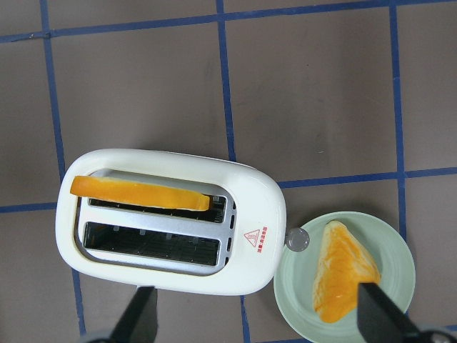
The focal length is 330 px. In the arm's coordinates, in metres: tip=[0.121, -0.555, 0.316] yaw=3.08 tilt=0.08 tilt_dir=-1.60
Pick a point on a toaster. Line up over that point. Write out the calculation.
Toaster: at (223, 249)
Where the gripper would land: (243, 228)
Offset right in the picture ≈ -0.020 m
Offset up in the picture ≈ -0.021 m
Picture right, in the arm's axes = (cos(yaw), sin(yaw)) = (cos(3.08), sin(3.08)) = (-0.998, 0.062)
Picture up, in the arm's axes = (-sin(yaw), cos(yaw)) = (-0.062, -0.998)
Move = offset right · picture right + offset up · picture up = -0.020 · (-0.998, 0.062) + (-0.021) · (-0.062, -0.998) = (0.021, 0.020) m
Goal = tip + move = (0.121, -0.555) + (0.021, 0.020) = (0.142, -0.535) m
Distance to move = √(0.021² + 0.020²) = 0.029 m
Already lined up (within 0.02 m)? 0.029 ≥ 0.02, so no
